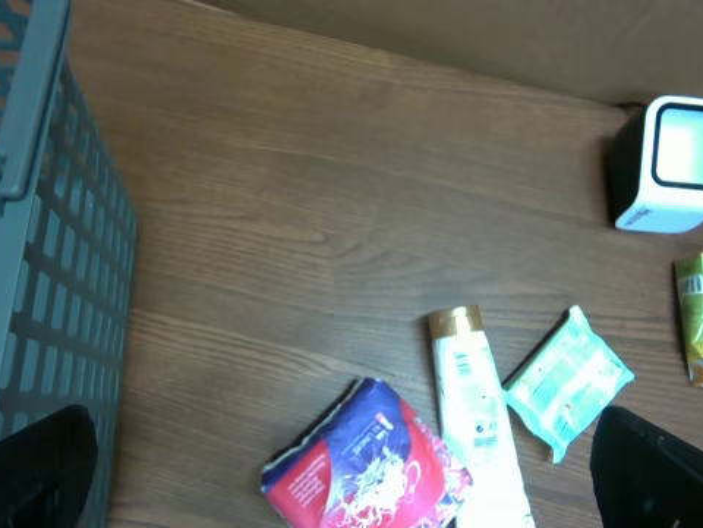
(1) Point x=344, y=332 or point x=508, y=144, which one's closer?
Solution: point x=344, y=332
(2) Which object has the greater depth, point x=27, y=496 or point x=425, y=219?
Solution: point x=425, y=219
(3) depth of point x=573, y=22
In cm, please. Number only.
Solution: 50.9
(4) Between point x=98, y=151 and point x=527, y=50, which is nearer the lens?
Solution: point x=98, y=151
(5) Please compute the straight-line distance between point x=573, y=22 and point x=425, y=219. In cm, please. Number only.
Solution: 25.9
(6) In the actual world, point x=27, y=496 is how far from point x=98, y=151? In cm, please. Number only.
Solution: 31.2
